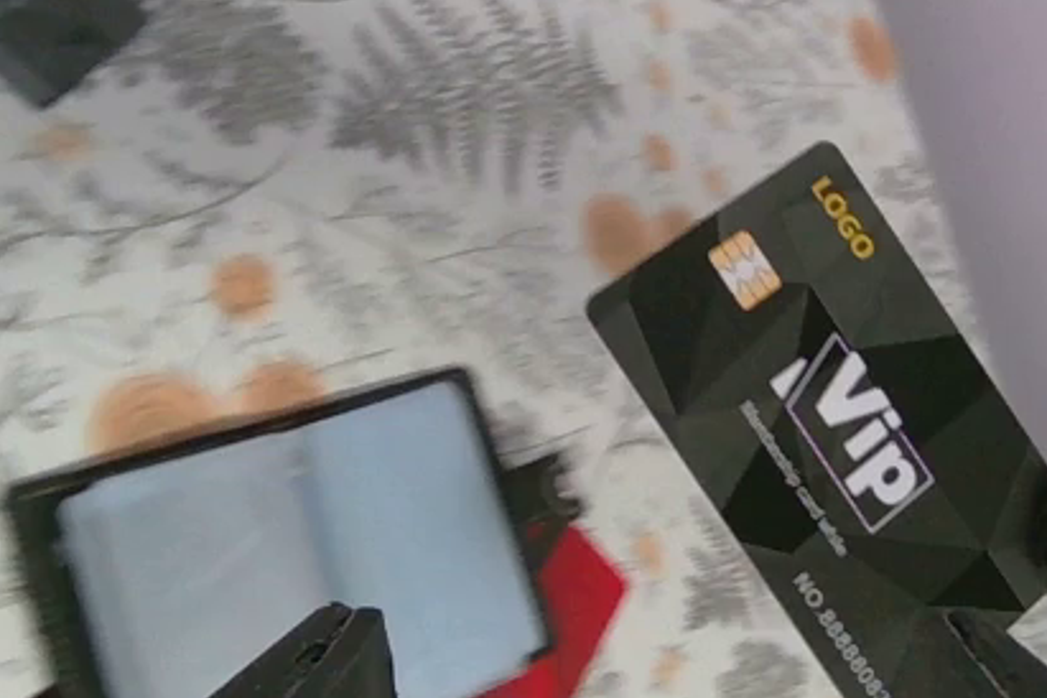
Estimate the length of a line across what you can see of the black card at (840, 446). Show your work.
Physical size ≈ 5.2 cm
Endpoints: (727, 524), (973, 357)
Size in the image = √((973 − 727)² + (524 − 357)²) = 297 px
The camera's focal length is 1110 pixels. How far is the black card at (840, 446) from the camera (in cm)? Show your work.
Depth = focal length × physical size ÷ size in the image = 1110 × 5.2 ÷ 297 = 19.4 cm
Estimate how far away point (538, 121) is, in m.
0.419
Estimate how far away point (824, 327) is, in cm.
19.1
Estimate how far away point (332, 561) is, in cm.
31.3
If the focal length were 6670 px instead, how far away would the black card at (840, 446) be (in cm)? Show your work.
Depth = focal length × physical size ÷ size in the image = 6670 × 5.2 ÷ 297 = 116.8 cm
